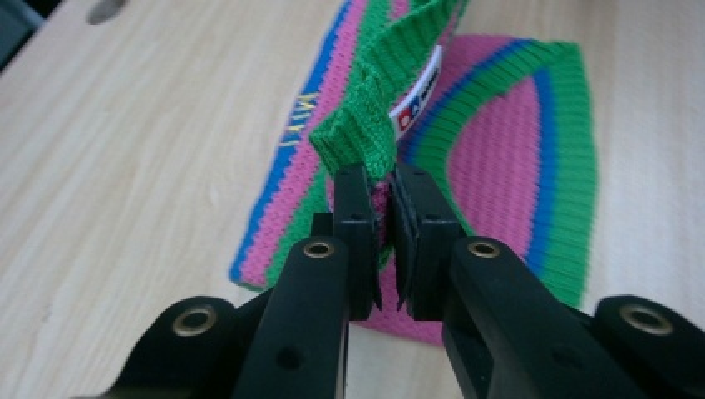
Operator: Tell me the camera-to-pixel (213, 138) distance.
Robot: 23.5 centimetres
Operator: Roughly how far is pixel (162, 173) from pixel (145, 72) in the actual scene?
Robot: 11.3 centimetres
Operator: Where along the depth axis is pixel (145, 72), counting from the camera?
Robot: 29.1 centimetres
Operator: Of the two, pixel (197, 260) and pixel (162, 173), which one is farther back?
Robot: pixel (162, 173)
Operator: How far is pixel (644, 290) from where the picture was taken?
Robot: 13.5 centimetres
